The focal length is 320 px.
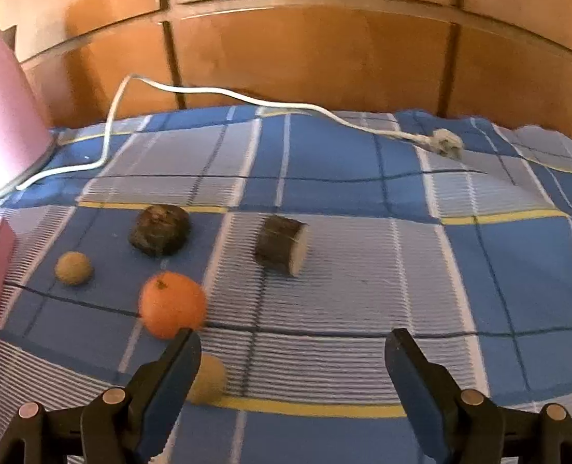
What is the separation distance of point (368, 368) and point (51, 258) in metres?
0.268

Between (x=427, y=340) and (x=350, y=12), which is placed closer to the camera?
(x=427, y=340)

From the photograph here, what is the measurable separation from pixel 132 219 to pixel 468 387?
0.937 feet

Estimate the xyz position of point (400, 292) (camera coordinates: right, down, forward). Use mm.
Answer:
(75, 40, 198)

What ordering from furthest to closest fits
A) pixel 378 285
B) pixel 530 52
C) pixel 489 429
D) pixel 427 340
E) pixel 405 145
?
pixel 530 52 > pixel 405 145 > pixel 378 285 > pixel 427 340 > pixel 489 429

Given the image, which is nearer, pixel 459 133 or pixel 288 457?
pixel 288 457

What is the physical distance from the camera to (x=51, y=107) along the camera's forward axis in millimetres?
440

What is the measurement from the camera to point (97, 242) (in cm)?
24.1

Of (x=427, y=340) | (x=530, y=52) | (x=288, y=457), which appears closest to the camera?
(x=288, y=457)

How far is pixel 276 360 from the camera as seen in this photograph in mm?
168

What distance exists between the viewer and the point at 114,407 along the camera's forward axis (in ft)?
0.206

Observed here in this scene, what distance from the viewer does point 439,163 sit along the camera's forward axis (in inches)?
10.30

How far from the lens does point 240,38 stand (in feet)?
1.211

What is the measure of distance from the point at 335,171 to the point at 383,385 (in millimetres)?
201

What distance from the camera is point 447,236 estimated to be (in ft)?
0.765

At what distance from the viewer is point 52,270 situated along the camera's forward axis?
0.217 m

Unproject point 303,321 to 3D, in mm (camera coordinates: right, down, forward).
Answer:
(11, 54, 187)

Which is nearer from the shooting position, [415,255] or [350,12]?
[415,255]

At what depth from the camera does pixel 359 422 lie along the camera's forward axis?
13.8 centimetres

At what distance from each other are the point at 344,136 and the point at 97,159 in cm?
29.8

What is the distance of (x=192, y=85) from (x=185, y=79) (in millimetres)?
15

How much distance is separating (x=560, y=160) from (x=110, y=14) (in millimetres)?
696

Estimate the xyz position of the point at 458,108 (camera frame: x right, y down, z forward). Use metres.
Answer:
(0.253, -0.187, 0.398)
